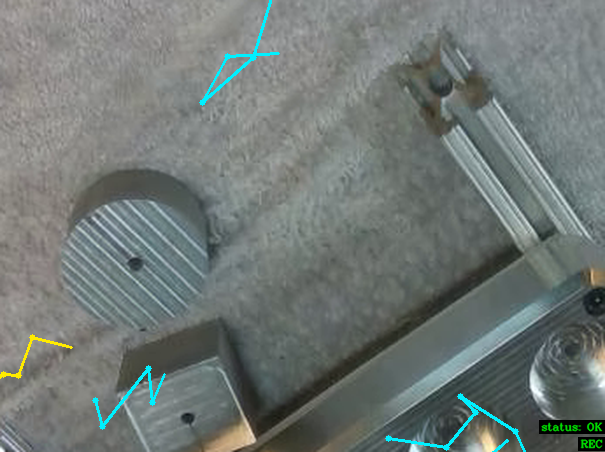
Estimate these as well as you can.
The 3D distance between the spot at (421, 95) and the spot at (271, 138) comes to 0.057 m.
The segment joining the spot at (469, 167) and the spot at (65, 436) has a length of 0.190 m.
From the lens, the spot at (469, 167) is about 0.374 m away.
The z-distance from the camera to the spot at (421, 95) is 0.377 m.
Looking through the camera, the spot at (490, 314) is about 0.376 m away.
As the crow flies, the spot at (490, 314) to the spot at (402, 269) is 0.048 m.
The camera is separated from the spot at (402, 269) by 0.413 m.
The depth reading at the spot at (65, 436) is 0.429 m.
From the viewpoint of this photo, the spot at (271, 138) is 0.388 m away.
